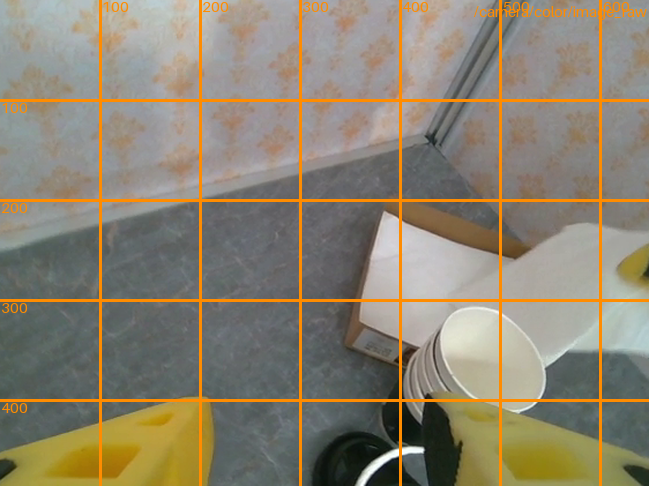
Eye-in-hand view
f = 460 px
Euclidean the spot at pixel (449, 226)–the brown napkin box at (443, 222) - 0.012 meters
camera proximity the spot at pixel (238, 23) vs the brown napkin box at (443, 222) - the spot at pixel (238, 23)
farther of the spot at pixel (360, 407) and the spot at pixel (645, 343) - the spot at pixel (360, 407)
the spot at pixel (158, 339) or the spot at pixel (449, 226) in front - the spot at pixel (158, 339)
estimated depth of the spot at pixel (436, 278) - 0.595 meters
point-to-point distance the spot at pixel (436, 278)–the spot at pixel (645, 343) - 0.250 meters
